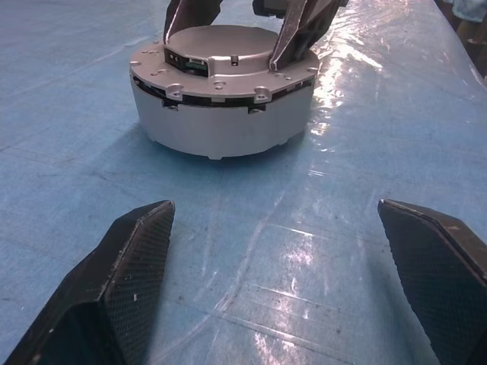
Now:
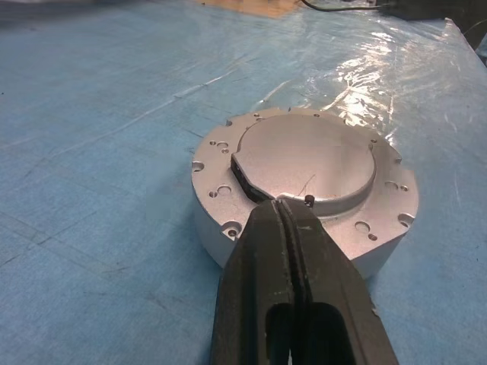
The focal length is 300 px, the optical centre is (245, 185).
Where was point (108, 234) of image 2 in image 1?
[59, 140]
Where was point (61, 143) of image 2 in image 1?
[17, 86]
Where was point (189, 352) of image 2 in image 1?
[124, 203]
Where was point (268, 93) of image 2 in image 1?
hidden
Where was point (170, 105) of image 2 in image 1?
[120, 52]
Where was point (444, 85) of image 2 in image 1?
[386, 17]
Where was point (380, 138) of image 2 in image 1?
hidden
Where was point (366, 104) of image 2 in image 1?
hidden
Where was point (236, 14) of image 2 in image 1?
out of view
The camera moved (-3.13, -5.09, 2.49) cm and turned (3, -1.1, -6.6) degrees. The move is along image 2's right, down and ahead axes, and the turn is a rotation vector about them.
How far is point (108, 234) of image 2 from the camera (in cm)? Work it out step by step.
Match in image 1: (59, 140)
Lens distortion: small
Without the rotation = (59, 140) rotated by (-3, 1.1, 6.6) degrees = (74, 136)
Disparity in y = 136 - 234 = -98 px
Pixels from centre = 136 - 185 = -49 px
Depth = (focal length · move down - pixels from centre · move ahead) / disparity = (300 · (-5.09) - (-49) · 2.49) / (-98) = (-1527 - (-122.01)) / (-98) = -1404.99 / (-98) = 14.3 cm
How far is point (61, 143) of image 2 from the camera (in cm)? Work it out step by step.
Match in image 1: (17, 86)
Lens distortion: too large to triangulate
Depth ≈ 19.2 cm
